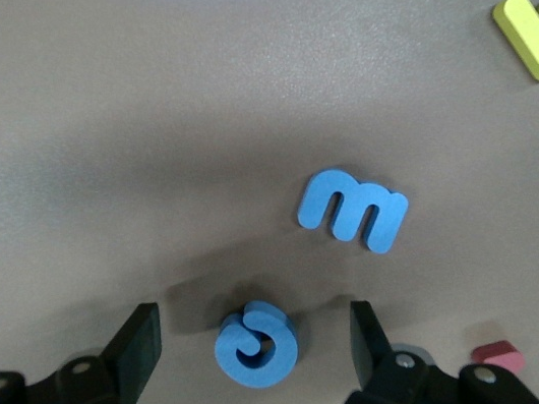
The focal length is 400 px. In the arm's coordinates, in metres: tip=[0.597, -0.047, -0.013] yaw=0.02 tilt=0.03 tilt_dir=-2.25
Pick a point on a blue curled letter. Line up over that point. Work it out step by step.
Blue curled letter: at (255, 345)
Spot straight below the gripper: (254, 313)
Gap right in the picture: about 0.001 m
Gap up in the picture: about -0.006 m
Picture right, in the arm's axes = (cos(yaw), sin(yaw)) = (cos(0.02), sin(0.02)) = (1.000, 0.020)
Picture up, in the arm's axes = (-sin(yaw), cos(yaw)) = (-0.020, 1.000)
Move = gap right * picture right + gap up * picture up = 0.001 * (1.000, 0.020) + (-0.006) * (-0.020, 1.000) = (0.001, -0.006) m
New position = tip + move = (0.597, -0.047) + (0.001, -0.006) = (0.598, -0.053) m
Distance to move = sqrt(0.001^2 + (-0.006)^2) = 0.006 m
Lined up before the move (within 0.02 m)? 0.006 < 0.02, so yes
